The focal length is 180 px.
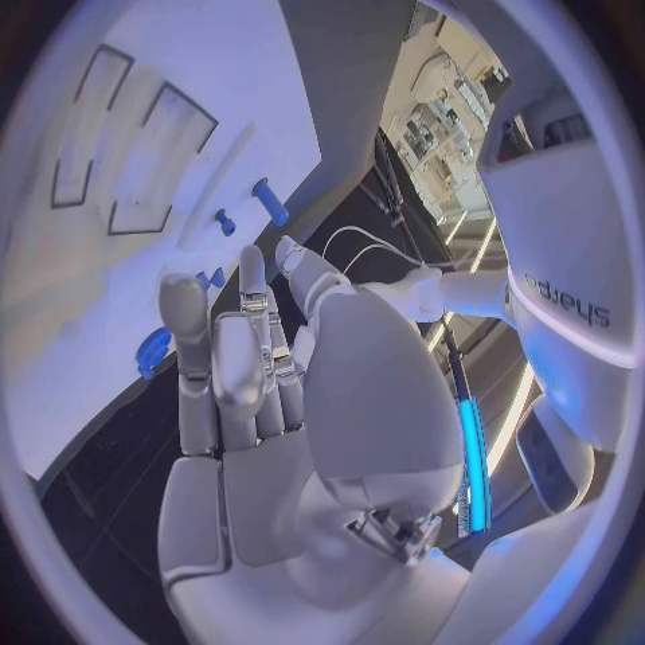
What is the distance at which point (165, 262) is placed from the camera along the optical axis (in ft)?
0.436

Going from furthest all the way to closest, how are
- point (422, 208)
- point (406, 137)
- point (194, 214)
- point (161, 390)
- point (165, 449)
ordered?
point (406, 137)
point (422, 208)
point (161, 390)
point (165, 449)
point (194, 214)

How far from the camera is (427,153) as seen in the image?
7.858 feet

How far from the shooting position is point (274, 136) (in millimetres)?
131

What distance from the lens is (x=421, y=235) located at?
1.253 metres

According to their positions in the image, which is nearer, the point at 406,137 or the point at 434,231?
the point at 434,231

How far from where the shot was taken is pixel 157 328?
19.3 cm

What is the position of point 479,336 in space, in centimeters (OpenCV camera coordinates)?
(329.0, 23.6, 277.2)

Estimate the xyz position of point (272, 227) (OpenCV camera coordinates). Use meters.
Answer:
(-0.081, -0.140, 0.311)

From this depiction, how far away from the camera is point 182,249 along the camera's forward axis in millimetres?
142

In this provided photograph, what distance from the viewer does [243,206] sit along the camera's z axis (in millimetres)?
178

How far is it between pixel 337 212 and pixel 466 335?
12.658 feet

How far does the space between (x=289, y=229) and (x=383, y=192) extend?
1.625ft

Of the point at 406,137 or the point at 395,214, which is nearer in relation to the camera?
the point at 395,214

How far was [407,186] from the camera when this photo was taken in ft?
3.958

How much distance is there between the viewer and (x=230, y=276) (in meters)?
0.318

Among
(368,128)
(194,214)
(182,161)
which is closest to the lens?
(182,161)

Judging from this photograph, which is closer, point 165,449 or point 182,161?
point 182,161

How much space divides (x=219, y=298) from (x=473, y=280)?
58.4cm

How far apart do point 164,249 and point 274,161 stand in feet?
0.428

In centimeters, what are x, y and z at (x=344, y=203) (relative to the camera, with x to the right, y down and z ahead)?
(11.1, -36.9, 64.1)

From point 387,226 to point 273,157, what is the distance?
637mm

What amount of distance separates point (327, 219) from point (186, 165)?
2.136 ft
